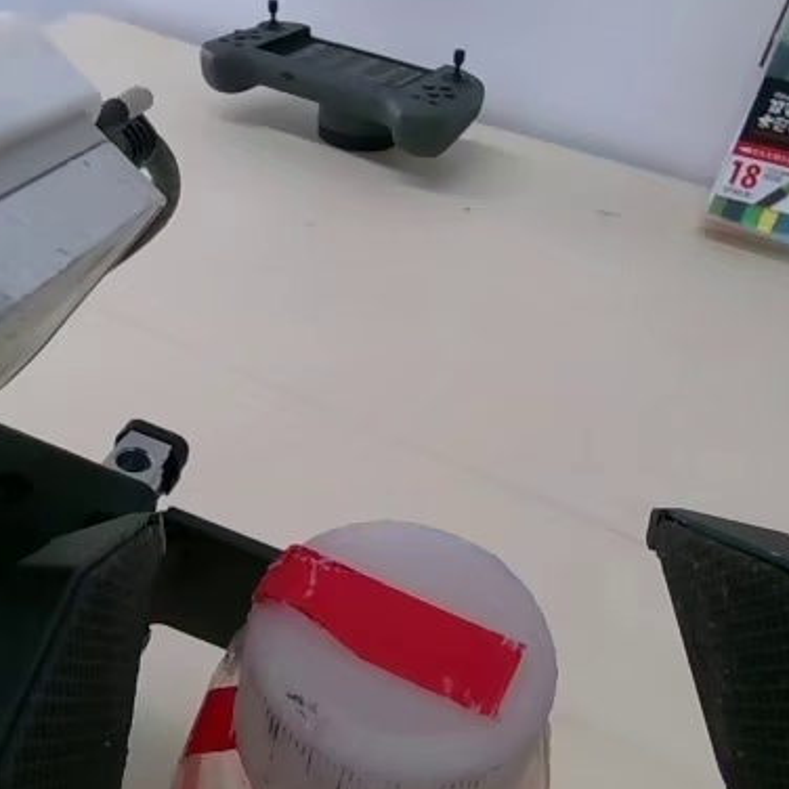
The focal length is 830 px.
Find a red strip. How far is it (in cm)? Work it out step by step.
Location: (389, 664)
Edges: (265, 573), (510, 683)
Span in pixels = sqrt((510 - 265)^2 + (683 - 573)^2) = 269 px
Physical span: about 3.3 cm
Distance from the camera = focal length * physical span / span in pixels = 830 * 3.3 / 269 = 10.2 cm
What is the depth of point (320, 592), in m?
0.103
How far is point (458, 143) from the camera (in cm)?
63.4
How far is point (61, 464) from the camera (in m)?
0.127
